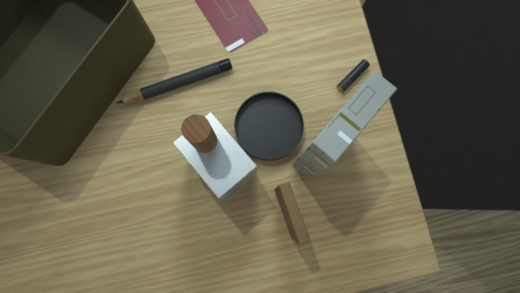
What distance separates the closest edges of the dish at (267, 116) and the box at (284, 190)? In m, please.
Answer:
0.028 metres
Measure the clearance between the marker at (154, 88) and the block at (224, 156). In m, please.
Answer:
0.059 metres
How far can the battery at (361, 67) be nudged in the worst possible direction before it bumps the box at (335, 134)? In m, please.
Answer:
0.028 metres
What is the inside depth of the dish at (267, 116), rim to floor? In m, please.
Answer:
0.010 metres
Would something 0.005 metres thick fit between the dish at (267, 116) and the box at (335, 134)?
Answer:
Yes
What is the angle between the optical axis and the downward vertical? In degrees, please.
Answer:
10 degrees
